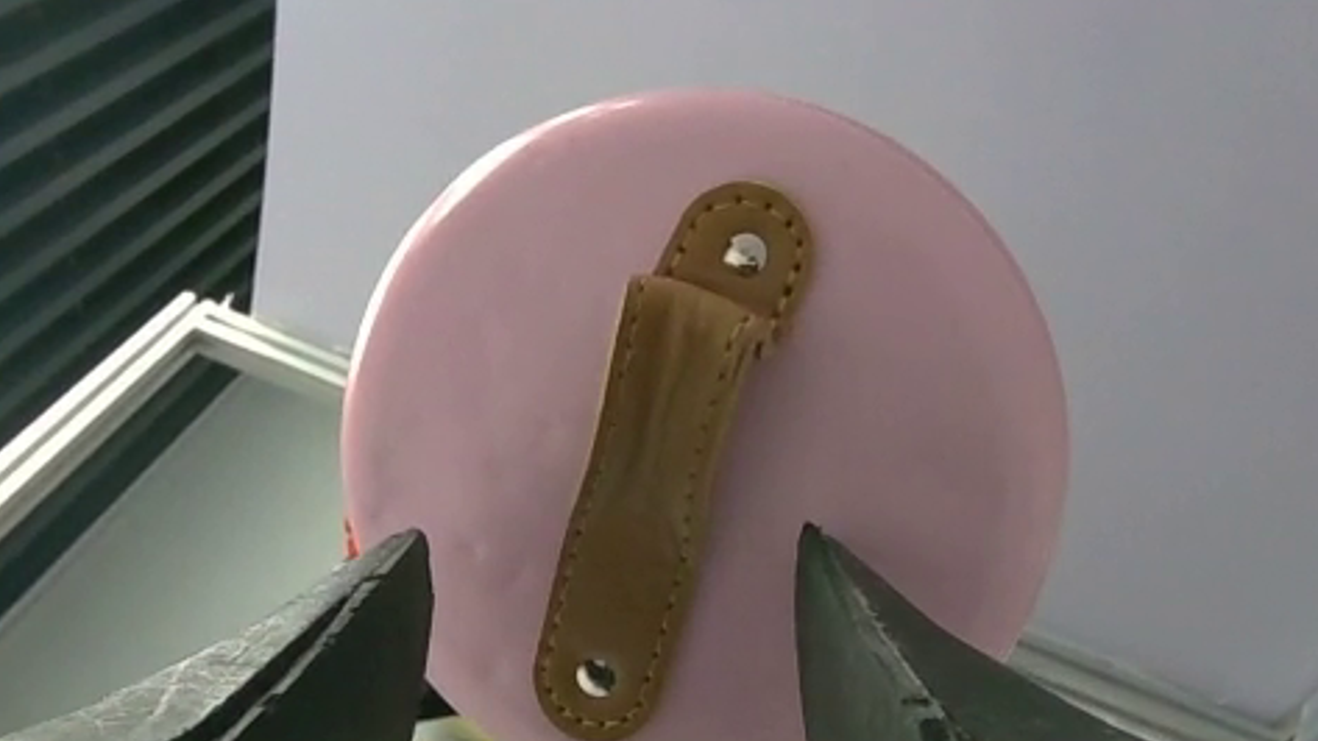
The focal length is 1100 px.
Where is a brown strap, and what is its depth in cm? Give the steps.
Pixel: (723, 293)
Opposite edges: (560, 724), (753, 184)
Size in pixels = √((753 - 560)² + (724 - 184)²) = 573 px
Real size ≈ 8.1 cm
Distance from the camera = focal length × real size / size in pixels = 1100 × 8.1 / 573 = 15.5 cm
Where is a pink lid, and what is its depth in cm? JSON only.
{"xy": [901, 424], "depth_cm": 14.6}
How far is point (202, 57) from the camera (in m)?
2.55
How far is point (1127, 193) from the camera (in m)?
0.62
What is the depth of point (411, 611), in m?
0.13
